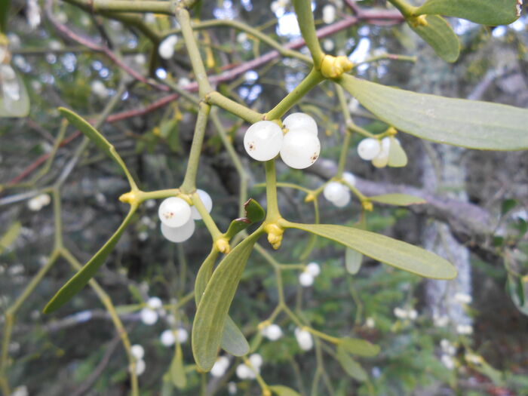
- How much farther from the camera is pixel column 136, row 1 than the green stem at column 191, row 50?
- The front-to-back separation from the green stem at column 191, row 50 back to pixel column 136, row 1 is 3.1 cm.
- Say which is nearer to the lens: pixel column 486, row 126 or the pair of white berry at column 287, row 143.
- Of the pair of white berry at column 287, row 143 and pixel column 486, row 126, the one nearer the lens is pixel column 486, row 126.
- What's the depth of the white berry at column 263, row 140 in this frame?
- The distance from the camera to the white berry at column 263, row 140 comes out to 11.2 cm.
- What's the camera's distance to the oblong green leaf at column 384, row 249?
- The camera depth at the oblong green leaf at column 384, row 249 is 10.0 cm.
- Estimate how far from the lens pixel column 407, row 104 is.
- Looking through the camera, pixel column 407, row 104 is about 9.7 cm away.
- Guess how far pixel column 211, row 313 is from the lens.
- The camera sees pixel column 211, row 313 at a depth of 10.6 cm.
